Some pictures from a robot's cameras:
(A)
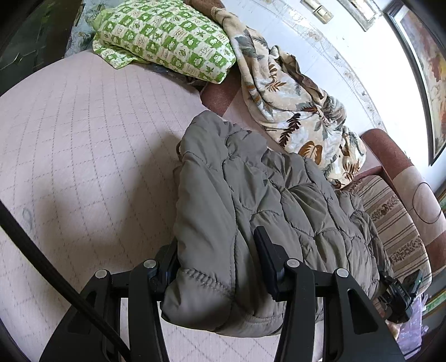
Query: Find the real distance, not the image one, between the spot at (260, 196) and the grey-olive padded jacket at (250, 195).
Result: 10 mm.
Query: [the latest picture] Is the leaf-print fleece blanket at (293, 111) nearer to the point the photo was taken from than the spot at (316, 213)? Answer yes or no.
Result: No.
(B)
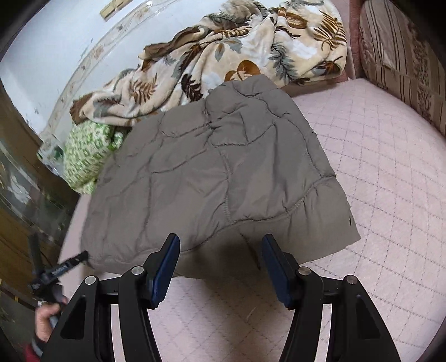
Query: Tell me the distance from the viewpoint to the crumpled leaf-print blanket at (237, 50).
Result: 340 mm.
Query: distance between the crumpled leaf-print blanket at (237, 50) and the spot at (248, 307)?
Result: 543 mm.
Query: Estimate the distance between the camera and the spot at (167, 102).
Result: 438 mm.
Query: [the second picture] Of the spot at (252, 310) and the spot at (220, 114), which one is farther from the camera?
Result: The spot at (220, 114).
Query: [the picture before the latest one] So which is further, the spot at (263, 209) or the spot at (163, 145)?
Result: The spot at (163, 145).
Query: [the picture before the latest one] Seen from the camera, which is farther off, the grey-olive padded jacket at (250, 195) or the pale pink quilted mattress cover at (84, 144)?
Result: The pale pink quilted mattress cover.
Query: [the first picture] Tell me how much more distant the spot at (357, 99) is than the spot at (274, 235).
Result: 567 mm.
